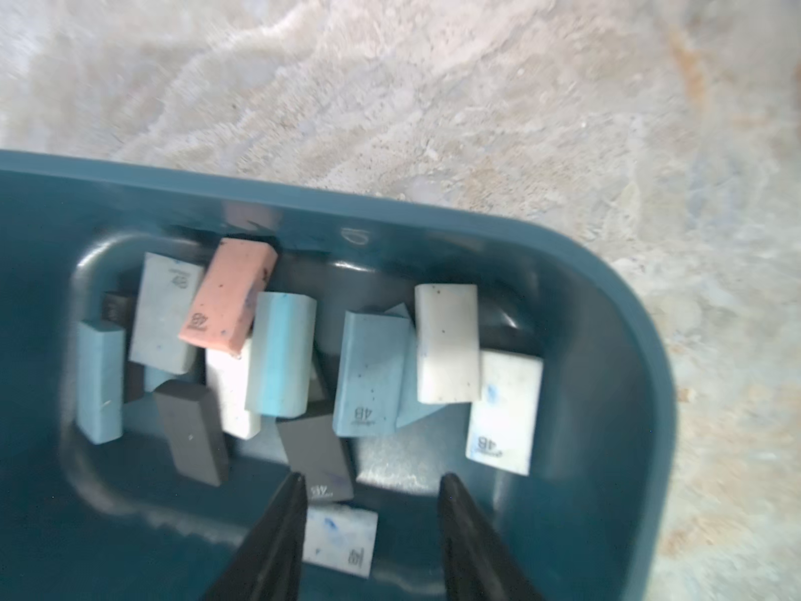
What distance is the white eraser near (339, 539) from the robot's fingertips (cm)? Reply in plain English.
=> Straight-line range from the fingertips to the white eraser near (339, 539): 7.7 centimetres.
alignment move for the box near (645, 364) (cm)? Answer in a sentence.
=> Aiming the tool tip at the box near (645, 364) without moving forward requires 6.5 centimetres right and 3.8 centimetres up.
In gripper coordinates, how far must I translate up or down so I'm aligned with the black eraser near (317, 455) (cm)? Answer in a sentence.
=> The up/down offset of the black eraser near (317, 455) from the tool axis, in the gripper's own frame, is 2.8 centimetres down.
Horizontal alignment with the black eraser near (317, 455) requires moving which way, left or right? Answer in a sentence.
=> To center on the black eraser near (317, 455), the arm must translate left.
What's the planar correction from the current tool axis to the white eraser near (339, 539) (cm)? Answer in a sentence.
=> To center the white eraser near (339, 539) on the tool axis, the gripper moves 1.7 centimetres left and 7.0 centimetres down.
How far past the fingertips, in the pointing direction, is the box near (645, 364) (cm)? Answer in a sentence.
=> Along where the gripper points, the separation between its tips and the box near (645, 364) is 0.5 centimetres.
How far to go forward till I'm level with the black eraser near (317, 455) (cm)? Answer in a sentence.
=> In the gripper's forward direction, the gap from the tips to the black eraser near (317, 455) measures 3.6 centimetres.
